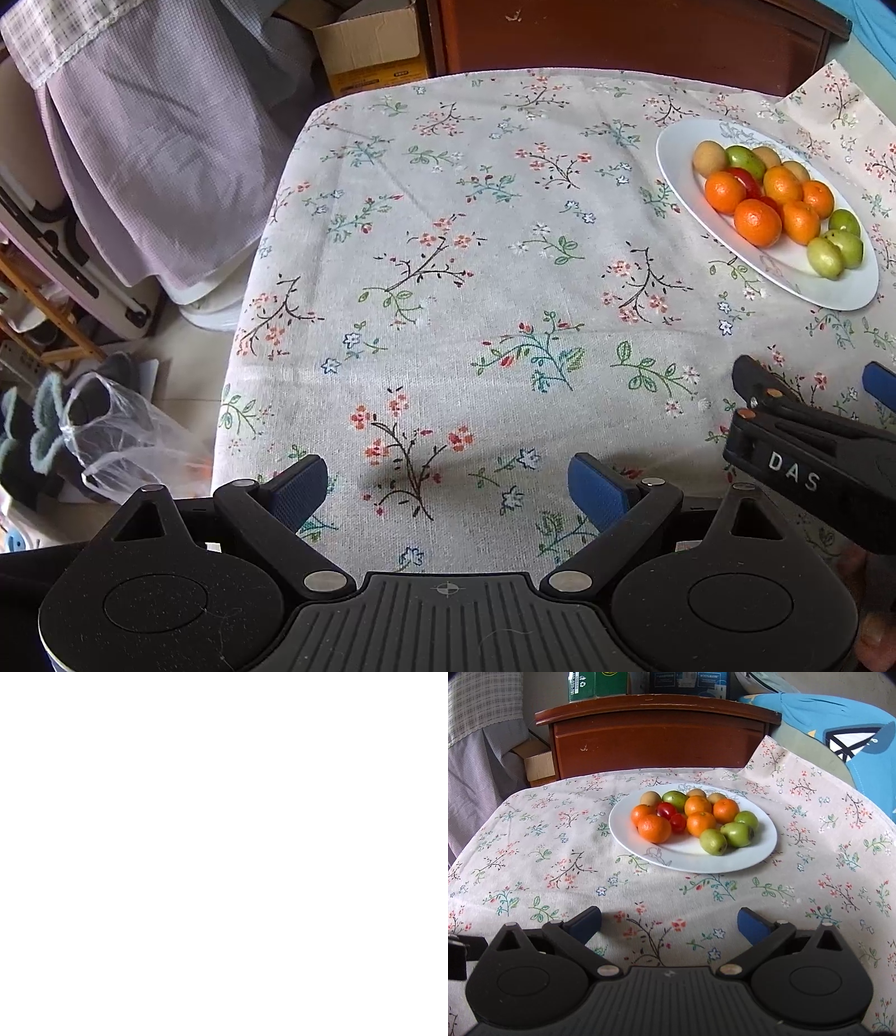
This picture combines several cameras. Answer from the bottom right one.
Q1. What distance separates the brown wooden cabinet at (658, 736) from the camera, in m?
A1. That's 0.343 meters.

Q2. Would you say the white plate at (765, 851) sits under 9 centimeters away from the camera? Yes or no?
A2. No.

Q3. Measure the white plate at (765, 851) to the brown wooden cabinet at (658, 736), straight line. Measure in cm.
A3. Around 29.1 centimeters.

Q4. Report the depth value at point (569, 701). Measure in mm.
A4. The camera is 265 millimeters from point (569, 701).

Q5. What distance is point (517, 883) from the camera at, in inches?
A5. Its depth is about 6.7 inches.

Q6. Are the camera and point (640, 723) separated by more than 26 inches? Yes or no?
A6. No.

